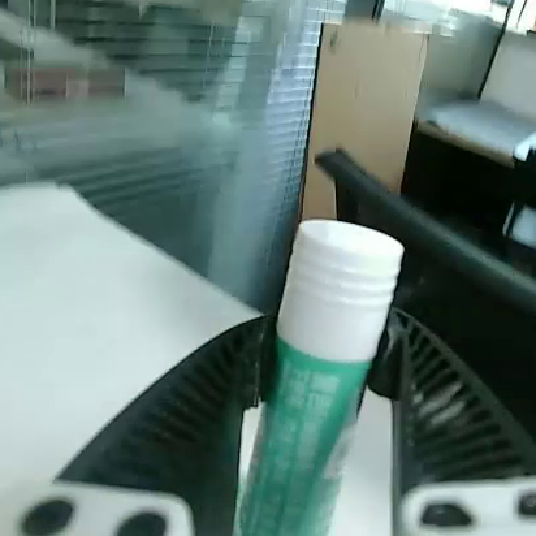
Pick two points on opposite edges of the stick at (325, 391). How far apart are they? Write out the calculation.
Actual size ≈ 2.0 cm
Edge pixels: (271, 380), (360, 399)
Size in pixels = √((360 − 271)² + (399 − 380)²) = 91 px
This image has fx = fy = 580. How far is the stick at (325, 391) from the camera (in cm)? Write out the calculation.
Distance = focal length × actual size ÷ size in pixels = 580 × 2.0 ÷ 91 = 12.7 cm
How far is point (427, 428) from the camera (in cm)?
9.6
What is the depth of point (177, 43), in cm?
90.1
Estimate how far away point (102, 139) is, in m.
0.861
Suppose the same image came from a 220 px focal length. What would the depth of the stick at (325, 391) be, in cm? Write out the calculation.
Distance = focal length × actual size ÷ size in pixels = 220 × 2.0 ÷ 91 = 4.8 cm
